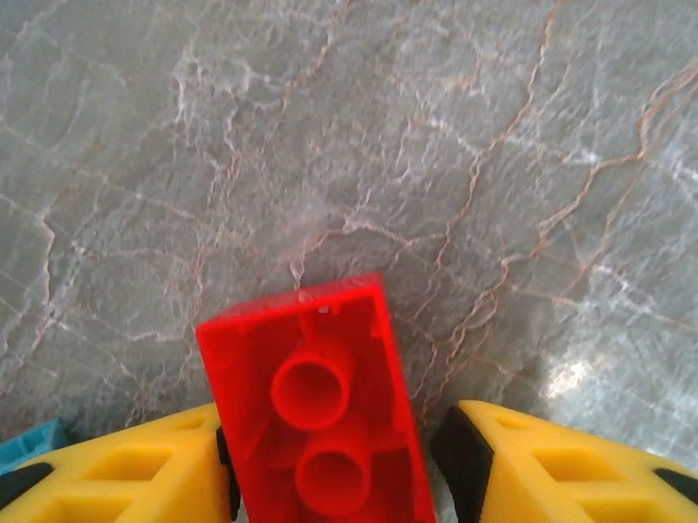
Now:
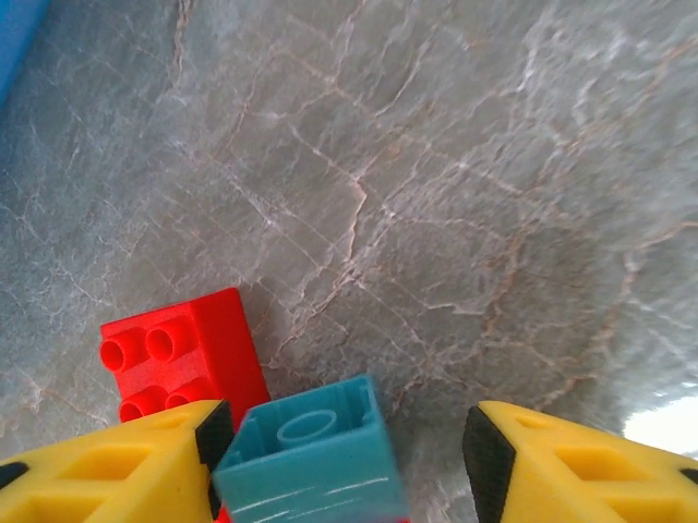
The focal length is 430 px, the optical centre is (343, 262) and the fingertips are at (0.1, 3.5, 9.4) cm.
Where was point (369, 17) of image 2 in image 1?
[26, 54]
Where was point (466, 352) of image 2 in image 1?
[174, 378]
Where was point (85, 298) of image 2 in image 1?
out of view
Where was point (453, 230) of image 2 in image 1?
[141, 259]
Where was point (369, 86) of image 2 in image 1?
[38, 123]
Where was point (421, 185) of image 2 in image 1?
[105, 219]
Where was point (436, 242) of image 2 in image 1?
[128, 273]
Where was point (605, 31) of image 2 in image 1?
[237, 66]
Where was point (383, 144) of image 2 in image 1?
[62, 181]
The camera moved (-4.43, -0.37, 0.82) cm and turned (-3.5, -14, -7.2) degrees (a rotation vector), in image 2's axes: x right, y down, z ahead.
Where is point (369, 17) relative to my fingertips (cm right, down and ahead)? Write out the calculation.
In image 1: (26, 54)
Lens distortion: small
With the camera's turn undone = (26, 54) rotated by (3.5, 14, 7.2) degrees = (184, 21)
Parallax in x = 184 - 369 = -185 px
Pixels from centre = 184 - 343 = -159 px
Depth = (focal length * move right - pixels from centre * move ahead) / parallax = (430 * (-4.43) - (-159) * 0.82) / (-185) = (-1904.9 - (-130.38)) / (-185) = -1774.52 / (-185) = 9.6 cm
Right of the camera = (x - centre x) * depth / focal length = (369 - 343) * 9.6 / 430 = 0.6 cm
Down from the camera = (y - centre y) * depth / focal length = (17 - 262) * 9.6 / 430 = -5.5 cm
From the fingertips = (right, down, depth) - fingertips = (0.6, -5.5, 9.6) - (0.1, 3.5, 9.4) = (0.5, -9.0, 0.2) cm
Between the fingers? no
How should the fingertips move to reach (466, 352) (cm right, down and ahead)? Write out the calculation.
In image 1: (174, 378)
Lens distortion: small
With the camera's turn undone = (174, 378) rotated by (3.5, 14, 7.2) degrees = (278, 330)
Parallax in x = 278 - 466 = -188 px
Pixels from centre = 278 - 343 = -65 px
Depth = (focal length * move right - pixels from centre * move ahead) / parallax = (430 * (-4.43) - (-65) * 0.82) / (-188) = (-1904.9 - (-53.3)) / (-188) = -1851.6 / (-188) = 9.8 cm
Right of the camera = (x - centre x) * depth / focal length = (466 - 343) * 9.8 / 430 = 2.8 cm
Down from the camera = (y - centre y) * depth / focal length = (352 - 262) * 9.8 / 430 = 2.1 cm
From the fingertips = (right, down, depth) - fingertips = (2.8, 2.1, 9.8) - (0.1, 3.5, 9.4) = (2.7, -1.4, 0.4) cm
Between the fingers? maybe
